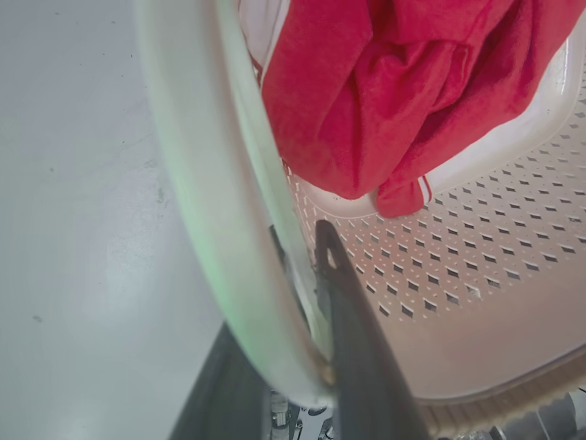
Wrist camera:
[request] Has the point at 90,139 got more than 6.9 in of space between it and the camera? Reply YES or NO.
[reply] YES
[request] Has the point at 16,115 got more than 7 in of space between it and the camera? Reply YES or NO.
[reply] YES
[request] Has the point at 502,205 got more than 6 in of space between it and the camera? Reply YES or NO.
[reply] YES
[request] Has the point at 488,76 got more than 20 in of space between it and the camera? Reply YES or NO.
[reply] NO
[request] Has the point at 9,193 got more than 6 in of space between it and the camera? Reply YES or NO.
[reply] YES
